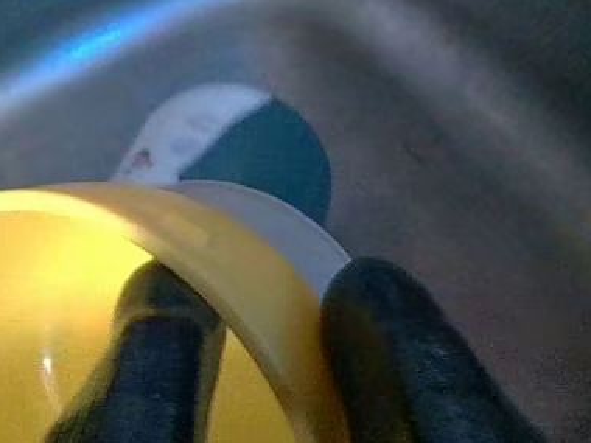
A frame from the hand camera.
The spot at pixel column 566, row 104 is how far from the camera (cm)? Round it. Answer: Roughly 27 cm.
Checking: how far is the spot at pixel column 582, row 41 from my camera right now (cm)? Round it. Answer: 25 cm or so.
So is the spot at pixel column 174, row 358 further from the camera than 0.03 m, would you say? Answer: Yes.
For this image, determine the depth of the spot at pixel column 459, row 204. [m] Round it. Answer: Close to 0.27 m.
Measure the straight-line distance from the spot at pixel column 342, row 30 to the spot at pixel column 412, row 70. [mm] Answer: About 40 mm apart.
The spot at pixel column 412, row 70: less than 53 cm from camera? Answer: Yes.
